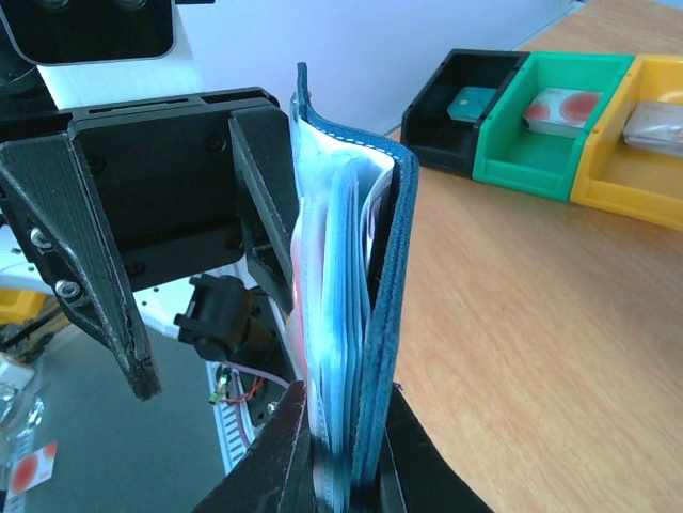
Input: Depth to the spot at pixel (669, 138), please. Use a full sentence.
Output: In this image, the depth of the spot at pixel (669, 138) is roughly 46.3cm.
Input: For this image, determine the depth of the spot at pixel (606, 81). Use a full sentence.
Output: From where the picture was taken, the spot at pixel (606, 81) is about 50.7cm away.
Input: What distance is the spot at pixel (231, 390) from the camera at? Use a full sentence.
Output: The camera sees the spot at pixel (231, 390) at a depth of 54.7cm.
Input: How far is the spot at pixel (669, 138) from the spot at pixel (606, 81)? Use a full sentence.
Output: The spot at pixel (669, 138) and the spot at pixel (606, 81) are 10.1cm apart.
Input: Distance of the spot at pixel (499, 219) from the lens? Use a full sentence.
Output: The distance between the lens and the spot at pixel (499, 219) is 52.7cm.
